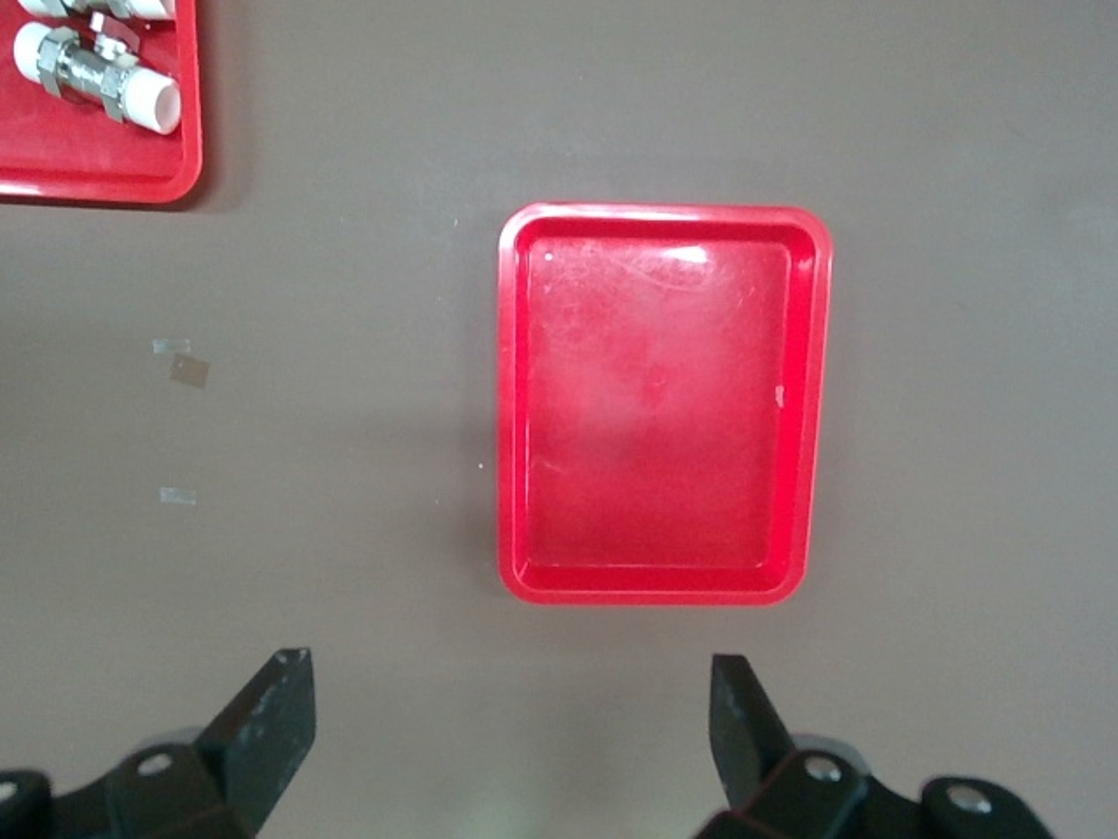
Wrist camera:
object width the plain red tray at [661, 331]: 263 mm.
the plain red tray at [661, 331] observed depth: 568 mm.
